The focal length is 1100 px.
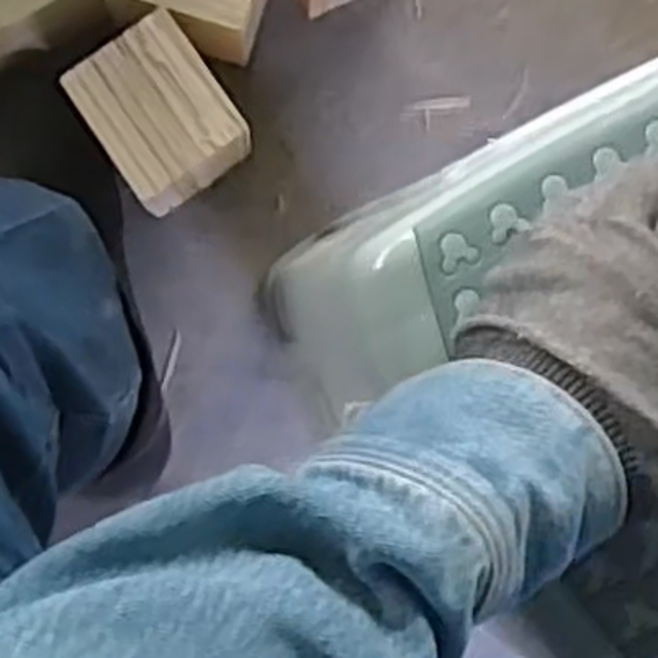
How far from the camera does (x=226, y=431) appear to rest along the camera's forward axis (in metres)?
0.75

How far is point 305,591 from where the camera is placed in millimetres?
305

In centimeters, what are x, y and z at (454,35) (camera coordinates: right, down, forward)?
(8.5, -20.3, 77.0)

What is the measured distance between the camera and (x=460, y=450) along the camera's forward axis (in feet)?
1.14

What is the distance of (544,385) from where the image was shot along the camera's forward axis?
0.37m

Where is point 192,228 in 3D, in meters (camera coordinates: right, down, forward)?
(-0.096, -0.071, 0.766)

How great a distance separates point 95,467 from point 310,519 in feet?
0.90

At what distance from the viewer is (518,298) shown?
411 millimetres

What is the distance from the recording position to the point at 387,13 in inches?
30.23

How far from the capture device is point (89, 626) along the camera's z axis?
273 millimetres

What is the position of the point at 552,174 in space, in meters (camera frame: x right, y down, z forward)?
(0.091, -0.064, 0.465)

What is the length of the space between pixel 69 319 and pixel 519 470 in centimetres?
31.9

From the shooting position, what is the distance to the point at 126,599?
0.920 ft

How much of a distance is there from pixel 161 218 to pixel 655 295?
44.5 cm

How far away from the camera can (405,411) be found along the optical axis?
1.207ft

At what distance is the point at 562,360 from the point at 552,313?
21mm

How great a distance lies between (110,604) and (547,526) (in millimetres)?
144

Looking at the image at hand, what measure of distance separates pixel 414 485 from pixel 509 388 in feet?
0.19
